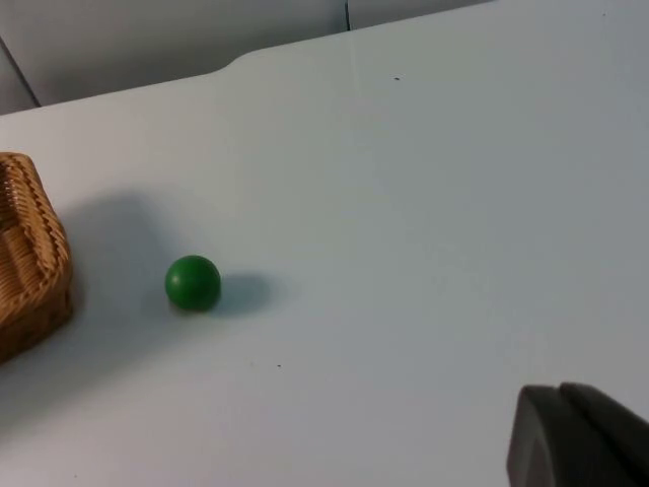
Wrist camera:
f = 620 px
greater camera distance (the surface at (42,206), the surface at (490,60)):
the surface at (490,60)
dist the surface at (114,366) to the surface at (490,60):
487 millimetres
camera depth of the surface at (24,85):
759 millimetres
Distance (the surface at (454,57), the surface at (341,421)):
440 millimetres
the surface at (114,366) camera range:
472 millimetres
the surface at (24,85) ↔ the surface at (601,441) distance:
814 millimetres
